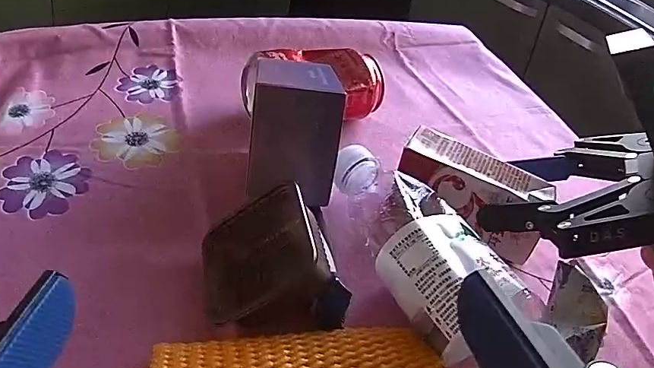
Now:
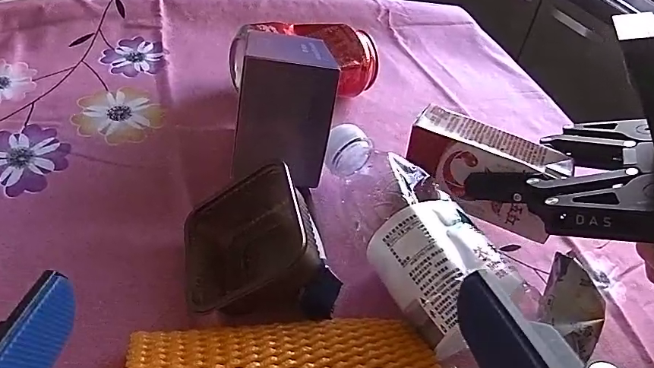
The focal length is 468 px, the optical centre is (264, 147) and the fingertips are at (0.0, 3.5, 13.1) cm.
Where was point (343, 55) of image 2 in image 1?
[350, 79]
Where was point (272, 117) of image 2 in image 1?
[283, 139]
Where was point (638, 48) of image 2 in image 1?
[630, 60]
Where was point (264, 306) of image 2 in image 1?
[279, 317]
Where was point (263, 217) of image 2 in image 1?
[276, 234]
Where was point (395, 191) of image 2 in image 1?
[401, 206]
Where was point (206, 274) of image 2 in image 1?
[224, 288]
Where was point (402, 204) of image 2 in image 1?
[408, 219]
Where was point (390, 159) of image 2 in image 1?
[396, 177]
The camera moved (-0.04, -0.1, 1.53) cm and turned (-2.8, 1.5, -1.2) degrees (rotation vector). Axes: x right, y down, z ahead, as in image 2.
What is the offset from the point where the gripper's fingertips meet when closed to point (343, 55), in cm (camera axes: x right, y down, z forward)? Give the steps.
Match in image 1: (350, 79)
Lens distortion: small
Without the rotation = (350, 79) rotated by (2.8, -1.5, 1.2) degrees = (340, 58)
Disparity in x = 340 - 343 = -3 px, too small to triangulate
Depth by eye ≈ 35.9 cm
Right of the camera ≈ 6.2 cm
Down from the camera ≈ -7.2 cm
Offset = (right, down, depth) - fingertips = (6.2, -7.2, 35.9) - (0.0, 3.5, 13.1) = (6.2, -10.7, 22.8) cm
Between the fingers? no
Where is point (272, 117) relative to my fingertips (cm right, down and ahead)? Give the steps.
Match in image 1: (283, 139)
Lens distortion: small
Without the rotation = (283, 139) rotated by (2.8, -1.5, 1.2) degrees = (271, 116)
Disparity in x = 271 - 272 = -1 px, too small to triangulate
Depth by eye ≈ 26.2 cm
Right of the camera = (x - centre x) · depth / focal length = (272 - 264) · 26.2 / 468 = 0.4 cm
Down from the camera = (y - centre y) · depth / focal length = (117 - 147) · 26.2 / 468 = -1.7 cm
Offset = (right, down, depth) - fingertips = (0.4, -1.7, 26.2) - (0.0, 3.5, 13.1) = (0.4, -5.2, 13.1) cm
Between the fingers? no
